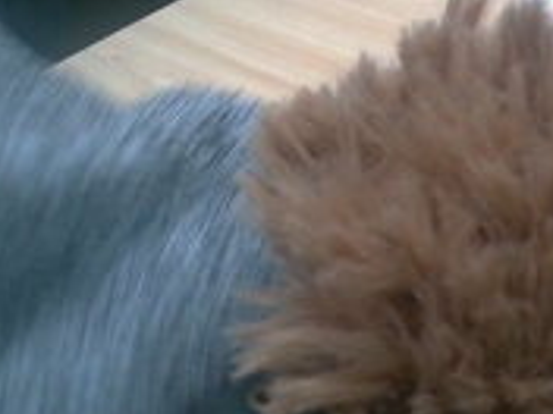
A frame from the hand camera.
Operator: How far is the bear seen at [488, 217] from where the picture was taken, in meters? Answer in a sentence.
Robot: Seen from the camera, the bear seen at [488, 217] lies at a depth of 0.070 meters.
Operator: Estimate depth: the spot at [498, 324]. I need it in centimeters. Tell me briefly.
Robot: The spot at [498, 324] is at a depth of 6.8 centimeters.
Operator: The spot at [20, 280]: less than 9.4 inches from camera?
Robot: yes
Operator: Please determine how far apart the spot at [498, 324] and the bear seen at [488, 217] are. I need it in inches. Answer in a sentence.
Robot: The vector from the spot at [498, 324] to the bear seen at [488, 217] has a length of 0.4 inches.
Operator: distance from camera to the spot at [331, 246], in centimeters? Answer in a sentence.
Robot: Looking through the camera, the spot at [331, 246] is about 7.4 centimeters away.
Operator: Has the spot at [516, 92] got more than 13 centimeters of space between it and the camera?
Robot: no
